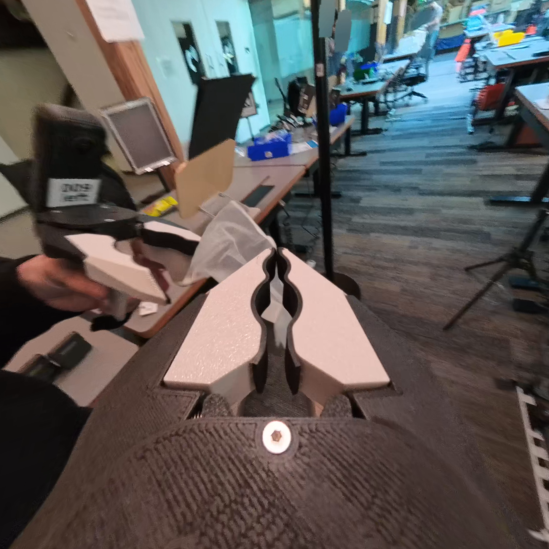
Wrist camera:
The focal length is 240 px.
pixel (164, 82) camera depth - 3.70 m
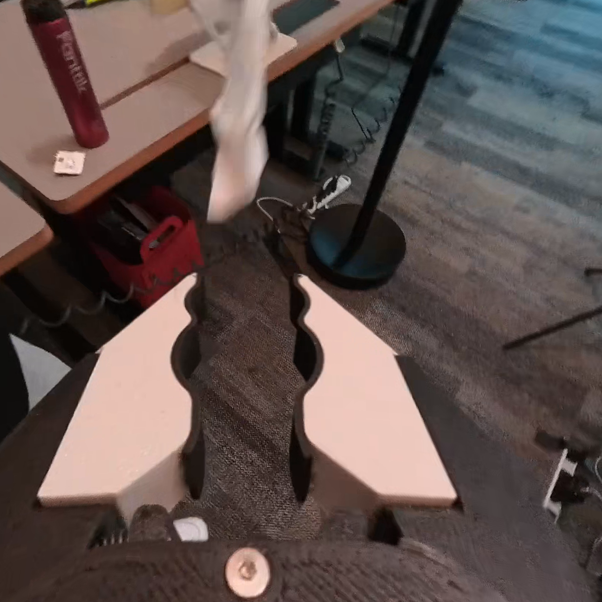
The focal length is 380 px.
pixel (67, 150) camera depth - 0.64 m
